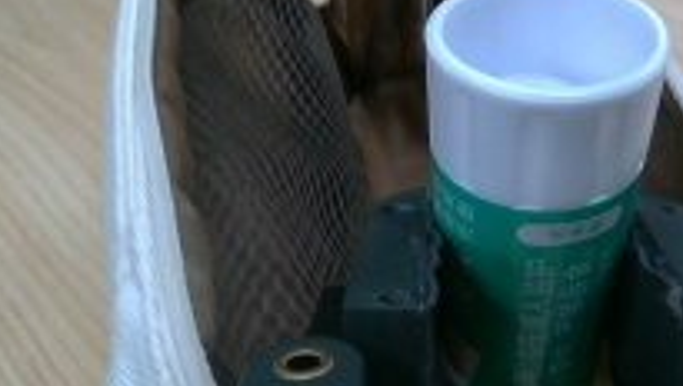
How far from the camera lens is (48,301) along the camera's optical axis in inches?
9.94

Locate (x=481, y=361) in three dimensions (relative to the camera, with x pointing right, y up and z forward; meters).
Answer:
(0.018, -0.022, 0.091)

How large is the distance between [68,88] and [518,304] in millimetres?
298

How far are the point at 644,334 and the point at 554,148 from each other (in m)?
0.026

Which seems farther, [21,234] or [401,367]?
[21,234]

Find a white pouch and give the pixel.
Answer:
(144, 221)

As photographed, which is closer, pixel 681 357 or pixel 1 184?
pixel 681 357

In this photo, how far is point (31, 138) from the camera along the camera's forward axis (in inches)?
12.58

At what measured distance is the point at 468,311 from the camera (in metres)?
0.089

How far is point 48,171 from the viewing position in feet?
0.989

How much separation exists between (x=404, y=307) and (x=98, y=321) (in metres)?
0.188

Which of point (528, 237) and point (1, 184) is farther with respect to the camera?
point (1, 184)

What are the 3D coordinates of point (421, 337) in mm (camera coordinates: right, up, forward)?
(8, -15, 74)

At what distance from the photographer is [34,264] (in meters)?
0.266

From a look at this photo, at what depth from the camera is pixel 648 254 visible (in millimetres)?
81

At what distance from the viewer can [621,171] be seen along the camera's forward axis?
0.245 ft

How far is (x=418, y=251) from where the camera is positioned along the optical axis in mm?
85

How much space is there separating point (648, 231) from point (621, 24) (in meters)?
0.026
